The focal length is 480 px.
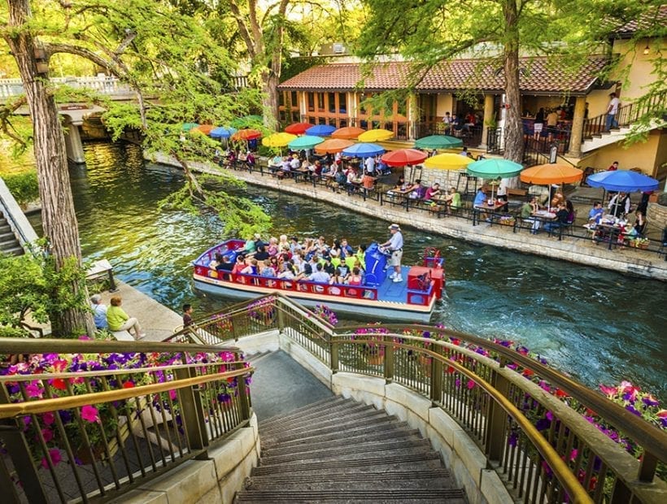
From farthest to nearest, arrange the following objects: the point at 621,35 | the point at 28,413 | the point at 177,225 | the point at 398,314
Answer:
the point at 177,225 → the point at 621,35 → the point at 398,314 → the point at 28,413

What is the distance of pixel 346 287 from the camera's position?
45.3 feet

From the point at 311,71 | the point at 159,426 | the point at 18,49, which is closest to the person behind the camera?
the point at 159,426

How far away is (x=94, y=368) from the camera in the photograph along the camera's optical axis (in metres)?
4.02

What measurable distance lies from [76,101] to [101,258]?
493 inches

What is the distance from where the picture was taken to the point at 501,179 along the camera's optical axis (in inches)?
786

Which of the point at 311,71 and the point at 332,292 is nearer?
the point at 332,292

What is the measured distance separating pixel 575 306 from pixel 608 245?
3.32 m

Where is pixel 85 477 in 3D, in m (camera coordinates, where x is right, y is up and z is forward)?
(-1.94, -1.76, 3.77)

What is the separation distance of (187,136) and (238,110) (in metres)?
1.18

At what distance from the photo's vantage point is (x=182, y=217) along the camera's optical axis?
946 inches

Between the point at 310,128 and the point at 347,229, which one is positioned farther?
the point at 310,128

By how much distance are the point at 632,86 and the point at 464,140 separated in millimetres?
7743

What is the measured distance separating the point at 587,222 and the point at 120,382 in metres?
18.0

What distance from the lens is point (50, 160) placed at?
782 cm

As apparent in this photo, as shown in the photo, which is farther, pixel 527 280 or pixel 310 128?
pixel 310 128

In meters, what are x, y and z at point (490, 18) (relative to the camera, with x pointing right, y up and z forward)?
(5.88, 8.79, 18.11)

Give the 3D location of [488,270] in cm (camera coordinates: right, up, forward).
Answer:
(527, -62, 1639)

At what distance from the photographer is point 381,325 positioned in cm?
720

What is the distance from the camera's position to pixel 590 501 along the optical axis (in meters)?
1.93

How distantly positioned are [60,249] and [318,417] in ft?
17.3

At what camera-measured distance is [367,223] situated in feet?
71.1

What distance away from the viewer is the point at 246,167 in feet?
99.1
